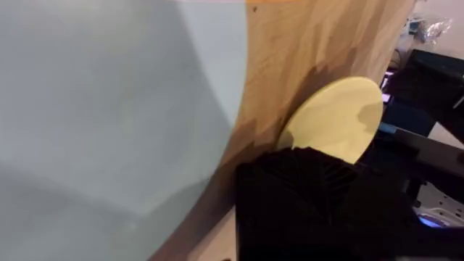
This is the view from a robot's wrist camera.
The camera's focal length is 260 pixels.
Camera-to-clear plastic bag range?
The depth is 1.988 m.

